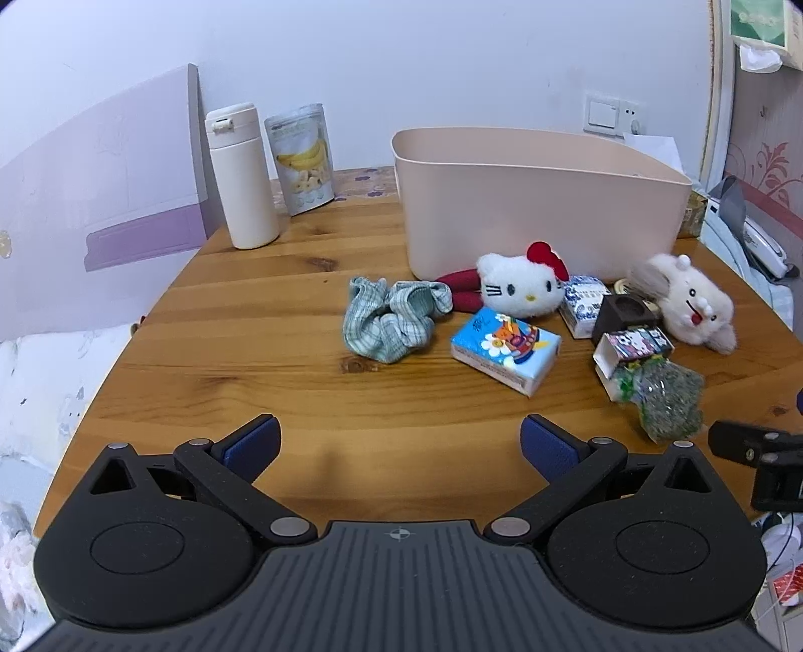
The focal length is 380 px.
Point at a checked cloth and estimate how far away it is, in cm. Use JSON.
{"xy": [392, 319], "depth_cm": 25.5}
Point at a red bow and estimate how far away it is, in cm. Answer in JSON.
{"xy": [546, 258], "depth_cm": 26.8}
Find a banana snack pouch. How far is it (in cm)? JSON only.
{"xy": [304, 158], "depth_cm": 48.3}
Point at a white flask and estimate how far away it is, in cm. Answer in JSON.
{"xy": [244, 178], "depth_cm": 37.7}
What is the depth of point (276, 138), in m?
0.441
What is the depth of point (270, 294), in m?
0.347
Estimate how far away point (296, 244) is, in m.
0.431
